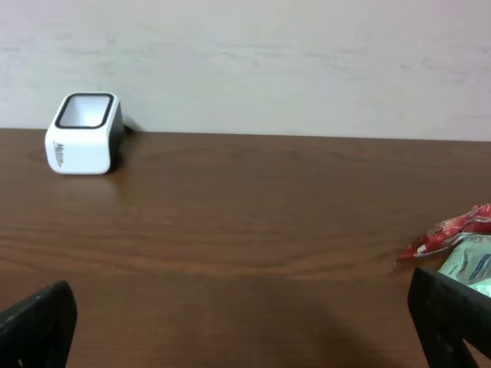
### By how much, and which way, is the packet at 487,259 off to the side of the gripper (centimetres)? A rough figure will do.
Right by 23 centimetres

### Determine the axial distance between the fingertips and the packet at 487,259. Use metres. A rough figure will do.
0.18 metres

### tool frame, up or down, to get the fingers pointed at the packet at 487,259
Down

